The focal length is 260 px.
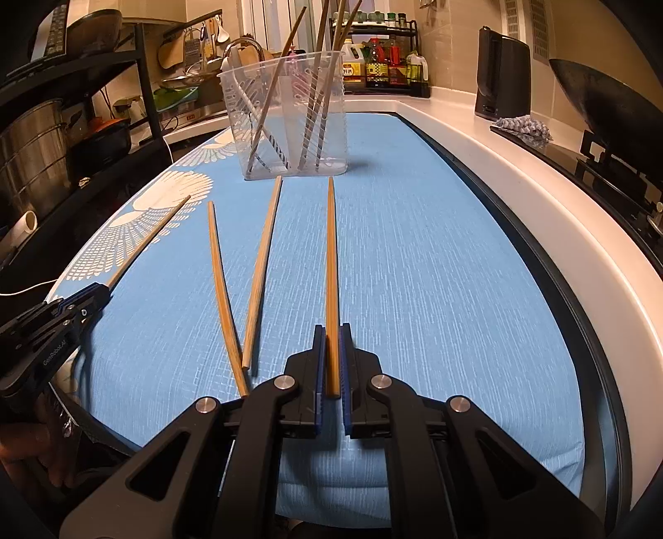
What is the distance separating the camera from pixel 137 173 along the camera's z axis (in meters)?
0.650

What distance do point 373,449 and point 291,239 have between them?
0.157 m

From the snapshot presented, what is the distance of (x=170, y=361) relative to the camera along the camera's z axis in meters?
0.120

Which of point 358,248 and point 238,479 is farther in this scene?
point 358,248

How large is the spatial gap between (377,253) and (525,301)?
0.113 m

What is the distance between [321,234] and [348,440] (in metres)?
0.149

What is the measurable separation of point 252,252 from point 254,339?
81mm

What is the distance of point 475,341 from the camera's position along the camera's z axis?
12.1cm

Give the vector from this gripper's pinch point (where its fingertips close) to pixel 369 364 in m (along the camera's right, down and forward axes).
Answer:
(0.014, -0.001, -0.036)

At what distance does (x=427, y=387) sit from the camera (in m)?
0.106

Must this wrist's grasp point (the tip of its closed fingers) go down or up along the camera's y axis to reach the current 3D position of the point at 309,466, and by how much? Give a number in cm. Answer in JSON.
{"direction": "down", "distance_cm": 4.5}

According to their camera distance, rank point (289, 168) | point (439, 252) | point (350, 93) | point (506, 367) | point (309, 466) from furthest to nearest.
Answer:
point (350, 93) → point (289, 168) → point (439, 252) → point (506, 367) → point (309, 466)

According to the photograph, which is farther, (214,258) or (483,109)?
(483,109)

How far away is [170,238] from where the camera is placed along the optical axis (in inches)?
8.80

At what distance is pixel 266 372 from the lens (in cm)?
11.7

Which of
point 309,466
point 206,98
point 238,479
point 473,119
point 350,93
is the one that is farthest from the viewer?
point 206,98

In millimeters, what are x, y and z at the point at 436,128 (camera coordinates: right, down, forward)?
(173, -234, 344)

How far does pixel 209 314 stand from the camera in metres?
0.145

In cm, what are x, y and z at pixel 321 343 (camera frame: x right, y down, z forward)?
(-0.4, 3.1, 10.8)

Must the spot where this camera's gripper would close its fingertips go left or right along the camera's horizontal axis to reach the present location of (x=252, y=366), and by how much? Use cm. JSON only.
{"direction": "left", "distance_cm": 4.2}

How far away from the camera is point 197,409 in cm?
6.2

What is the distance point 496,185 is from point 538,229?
7.7 cm

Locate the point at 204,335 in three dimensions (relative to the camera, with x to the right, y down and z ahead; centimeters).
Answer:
(-7.5, 3.8, 13.4)

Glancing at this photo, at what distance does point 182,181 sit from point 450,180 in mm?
391

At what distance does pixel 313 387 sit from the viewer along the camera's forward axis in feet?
0.261

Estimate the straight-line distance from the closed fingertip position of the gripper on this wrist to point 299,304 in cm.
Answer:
3.3

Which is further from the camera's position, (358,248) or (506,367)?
(358,248)
